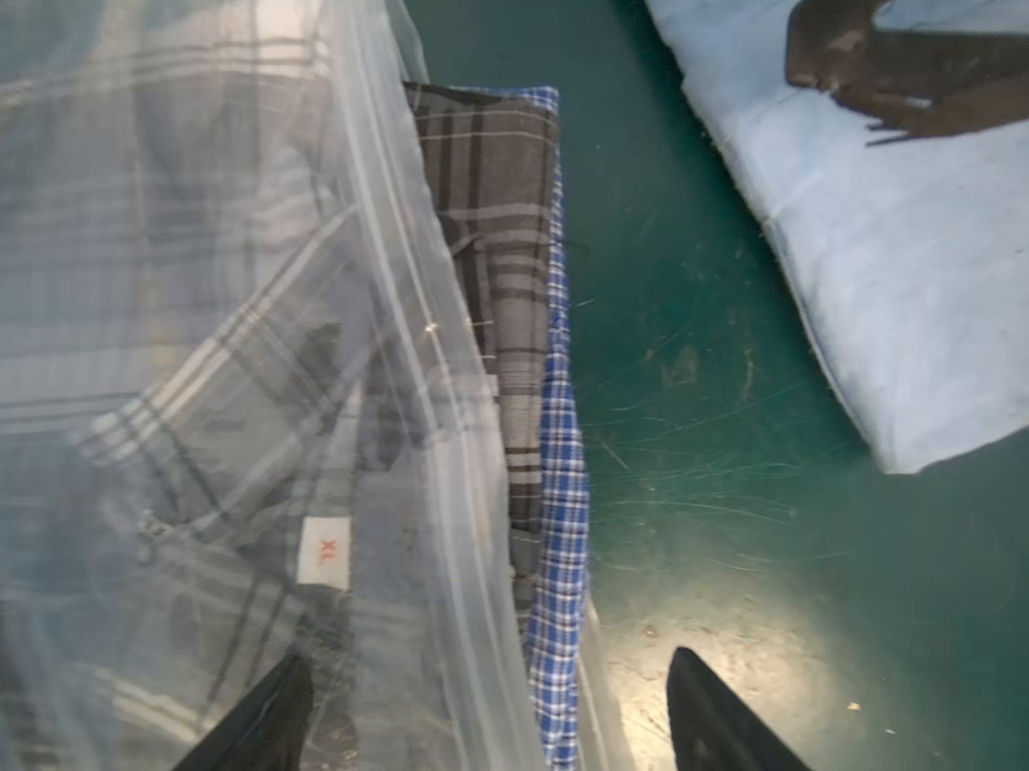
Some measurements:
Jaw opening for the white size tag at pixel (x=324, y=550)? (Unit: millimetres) 16
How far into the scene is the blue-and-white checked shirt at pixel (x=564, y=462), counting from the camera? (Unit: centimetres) 14.9
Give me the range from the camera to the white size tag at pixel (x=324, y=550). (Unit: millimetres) 135
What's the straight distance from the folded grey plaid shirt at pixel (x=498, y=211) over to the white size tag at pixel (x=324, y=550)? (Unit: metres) 0.114
